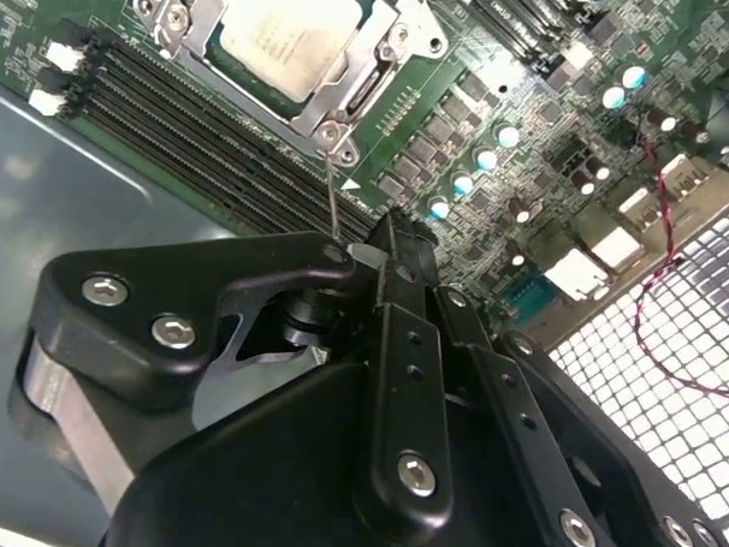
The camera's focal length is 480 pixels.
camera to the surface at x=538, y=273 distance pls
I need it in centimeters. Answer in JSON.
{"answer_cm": 22.6}
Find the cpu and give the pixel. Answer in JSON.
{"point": [280, 34]}
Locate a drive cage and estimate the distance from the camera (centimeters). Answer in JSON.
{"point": null, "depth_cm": null}
